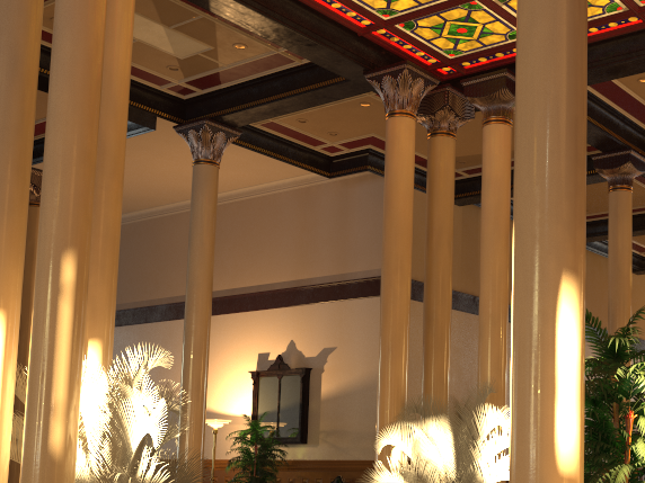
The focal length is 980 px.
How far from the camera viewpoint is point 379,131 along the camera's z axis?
14.9m

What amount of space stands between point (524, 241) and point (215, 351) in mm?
14450

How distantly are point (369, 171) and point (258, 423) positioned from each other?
4.48 metres

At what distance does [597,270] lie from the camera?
21.5 metres

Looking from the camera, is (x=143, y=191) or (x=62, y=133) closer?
(x=62, y=133)

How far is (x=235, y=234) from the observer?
18.8 m

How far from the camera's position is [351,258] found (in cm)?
1669

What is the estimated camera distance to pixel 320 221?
683 inches

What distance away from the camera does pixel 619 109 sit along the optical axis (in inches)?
528

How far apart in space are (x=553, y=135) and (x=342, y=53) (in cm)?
726

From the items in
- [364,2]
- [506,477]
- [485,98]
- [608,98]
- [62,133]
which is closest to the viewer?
[62,133]

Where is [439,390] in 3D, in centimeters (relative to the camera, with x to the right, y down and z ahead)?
(142, 178, 1161)

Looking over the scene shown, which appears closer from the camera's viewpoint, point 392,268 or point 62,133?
point 62,133

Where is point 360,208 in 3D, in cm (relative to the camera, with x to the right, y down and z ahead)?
(66, -54, 1678)

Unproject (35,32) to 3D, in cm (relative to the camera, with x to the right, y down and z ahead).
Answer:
(-218, -159, 825)

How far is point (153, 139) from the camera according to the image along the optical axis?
16253mm

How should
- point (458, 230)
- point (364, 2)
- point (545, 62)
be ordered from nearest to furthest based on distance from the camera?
point (545, 62), point (364, 2), point (458, 230)

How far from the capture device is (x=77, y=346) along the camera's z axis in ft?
23.4

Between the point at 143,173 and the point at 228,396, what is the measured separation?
13.9 ft

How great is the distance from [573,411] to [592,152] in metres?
11.6

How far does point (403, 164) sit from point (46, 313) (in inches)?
215

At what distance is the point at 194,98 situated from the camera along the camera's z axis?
14.0 meters

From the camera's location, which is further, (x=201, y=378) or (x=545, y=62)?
(x=201, y=378)
